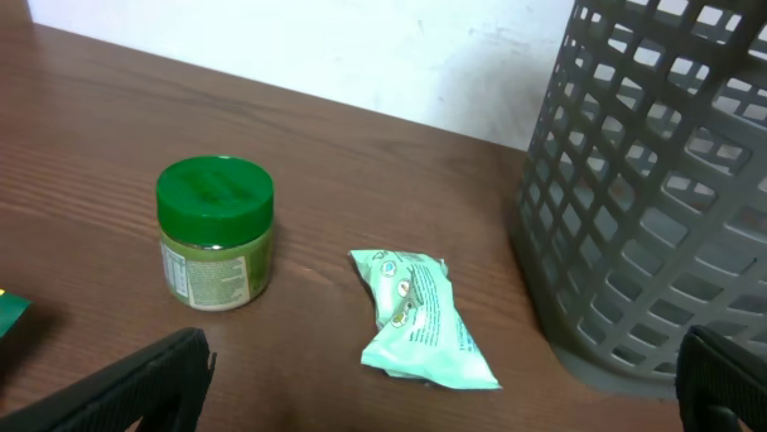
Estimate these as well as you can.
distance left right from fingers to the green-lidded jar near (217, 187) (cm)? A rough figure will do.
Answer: It comes to 11 cm to the left.
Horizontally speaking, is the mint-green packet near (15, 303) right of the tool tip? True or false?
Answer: False.
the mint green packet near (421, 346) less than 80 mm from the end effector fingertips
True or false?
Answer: False.
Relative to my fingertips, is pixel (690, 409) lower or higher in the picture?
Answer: Pixel (690, 409) is lower in the picture.
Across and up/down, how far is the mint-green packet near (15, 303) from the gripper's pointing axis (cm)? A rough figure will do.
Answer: The alignment correction needed for the mint-green packet near (15, 303) in the end effector's frame is 19 cm to the left and 6 cm down.
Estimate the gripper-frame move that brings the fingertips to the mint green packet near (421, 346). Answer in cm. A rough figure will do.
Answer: It's 1 cm to the right, 11 cm down and 11 cm forward.
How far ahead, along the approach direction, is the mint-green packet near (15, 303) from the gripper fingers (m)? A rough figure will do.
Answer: Approx. 0.09 m.
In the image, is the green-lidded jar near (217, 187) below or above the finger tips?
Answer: The green-lidded jar near (217, 187) appears above the finger tips in the image.
